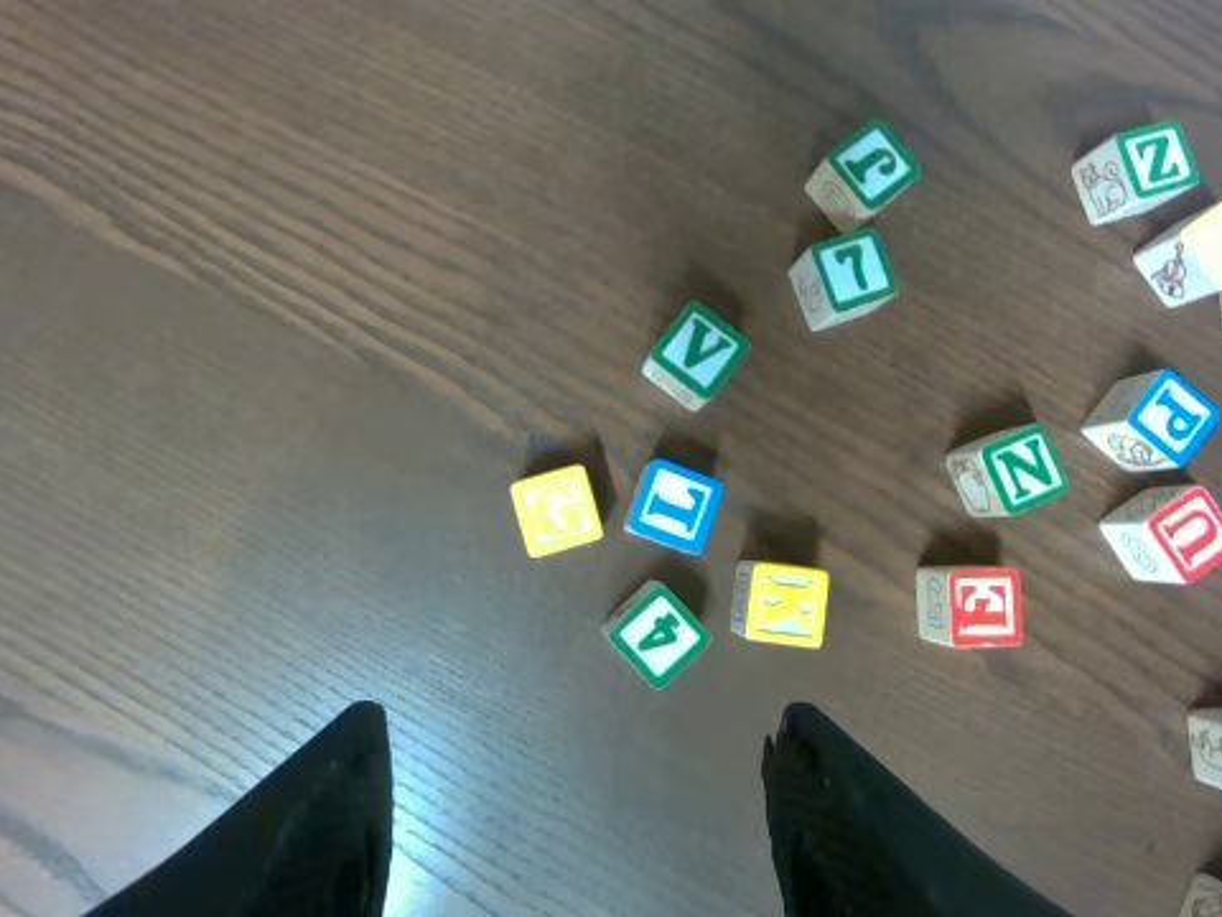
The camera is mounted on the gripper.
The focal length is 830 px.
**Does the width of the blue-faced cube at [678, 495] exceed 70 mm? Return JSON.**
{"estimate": false}

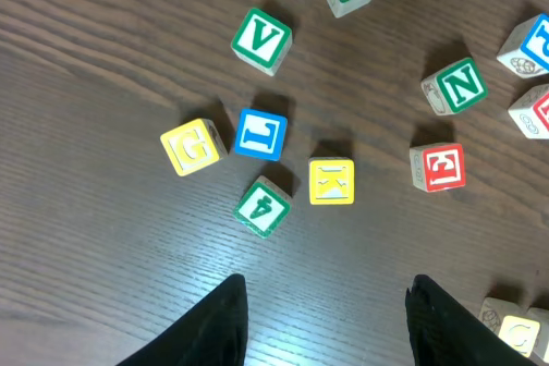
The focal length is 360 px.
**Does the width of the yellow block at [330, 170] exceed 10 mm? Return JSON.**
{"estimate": true}

